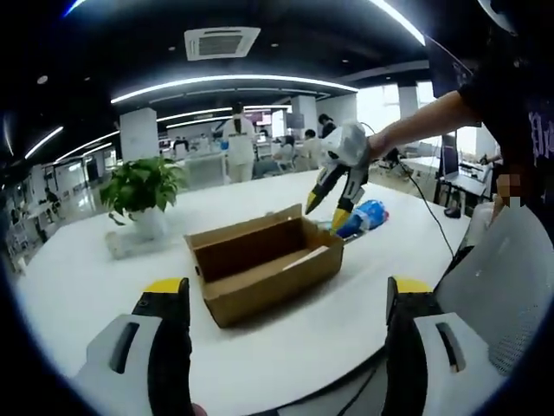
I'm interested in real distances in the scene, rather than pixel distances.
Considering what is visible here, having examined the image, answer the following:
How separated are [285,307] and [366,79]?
6571 mm

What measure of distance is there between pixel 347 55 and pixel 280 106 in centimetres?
365.1

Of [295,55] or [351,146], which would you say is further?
[295,55]

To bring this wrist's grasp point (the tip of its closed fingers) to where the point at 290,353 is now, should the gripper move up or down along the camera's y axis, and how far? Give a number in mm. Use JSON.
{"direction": "down", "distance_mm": 188}

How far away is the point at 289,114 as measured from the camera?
149.23 inches

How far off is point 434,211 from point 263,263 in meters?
0.730

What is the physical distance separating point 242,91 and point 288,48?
9.328ft

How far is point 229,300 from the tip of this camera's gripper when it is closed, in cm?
18.6

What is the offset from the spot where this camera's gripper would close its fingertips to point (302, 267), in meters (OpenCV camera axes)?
(0.033, 0.068, 0.192)

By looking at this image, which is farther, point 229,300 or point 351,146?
point 351,146

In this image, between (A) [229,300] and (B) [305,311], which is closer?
(A) [229,300]

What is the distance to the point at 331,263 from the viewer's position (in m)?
0.363

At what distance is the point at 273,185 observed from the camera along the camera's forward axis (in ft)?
3.591

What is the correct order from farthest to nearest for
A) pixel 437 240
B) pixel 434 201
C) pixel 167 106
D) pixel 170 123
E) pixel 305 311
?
pixel 170 123 → pixel 167 106 → pixel 434 201 → pixel 437 240 → pixel 305 311

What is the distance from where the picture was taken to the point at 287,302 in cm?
32.2

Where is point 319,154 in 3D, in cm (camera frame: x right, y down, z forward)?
(61.0, -83.1, 315.2)

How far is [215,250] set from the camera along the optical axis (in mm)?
375

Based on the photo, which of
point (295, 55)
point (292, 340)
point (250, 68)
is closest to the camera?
point (292, 340)

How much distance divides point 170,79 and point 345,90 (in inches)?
222.78

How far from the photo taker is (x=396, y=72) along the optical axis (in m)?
3.478

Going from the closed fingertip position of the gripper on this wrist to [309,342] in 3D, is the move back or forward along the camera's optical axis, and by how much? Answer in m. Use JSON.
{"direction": "forward", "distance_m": 0.109}

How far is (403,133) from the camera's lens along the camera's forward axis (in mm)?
284

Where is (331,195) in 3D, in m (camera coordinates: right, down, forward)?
(0.227, -0.030, 0.880)

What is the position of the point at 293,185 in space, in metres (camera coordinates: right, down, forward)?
(0.045, -0.098, 1.086)

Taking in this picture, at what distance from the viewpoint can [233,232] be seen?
0.541 m

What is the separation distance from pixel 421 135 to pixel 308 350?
0.431 m

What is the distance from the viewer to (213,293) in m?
0.338
